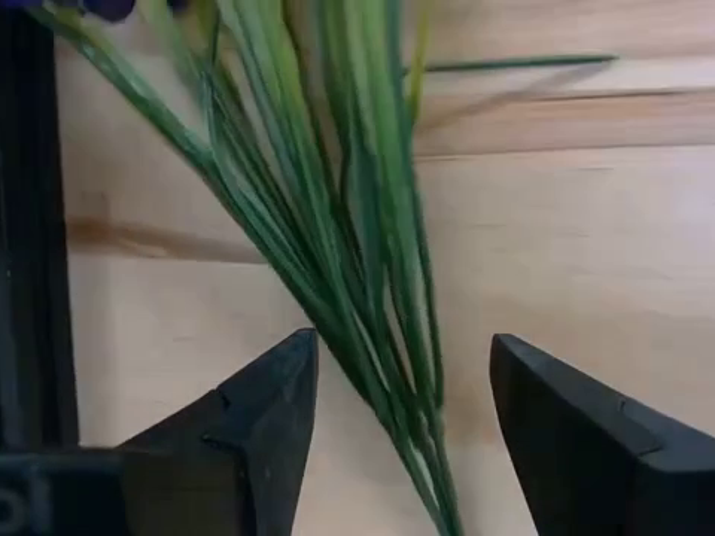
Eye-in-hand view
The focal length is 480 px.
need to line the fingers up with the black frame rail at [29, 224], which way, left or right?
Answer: left
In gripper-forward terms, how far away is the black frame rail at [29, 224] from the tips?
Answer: 39 millimeters
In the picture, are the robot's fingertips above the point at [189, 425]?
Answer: yes
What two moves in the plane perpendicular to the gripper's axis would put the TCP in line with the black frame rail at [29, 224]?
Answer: left 109 millimeters, then up 21 millimeters
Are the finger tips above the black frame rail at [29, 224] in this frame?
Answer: no
